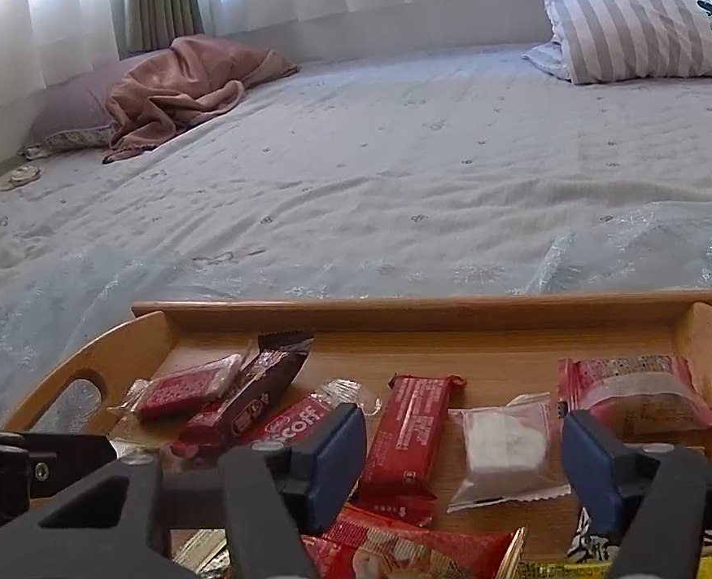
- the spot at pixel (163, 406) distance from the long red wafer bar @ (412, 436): 13.7 centimeters
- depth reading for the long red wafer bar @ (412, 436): 24.7 centimeters
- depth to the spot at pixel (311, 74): 146.9 centimeters
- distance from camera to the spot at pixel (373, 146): 75.8 centimeters
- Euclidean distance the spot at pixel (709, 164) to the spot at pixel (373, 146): 40.6 centimeters
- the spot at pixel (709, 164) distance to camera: 54.0 centimeters
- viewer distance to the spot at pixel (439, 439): 25.3 centimeters
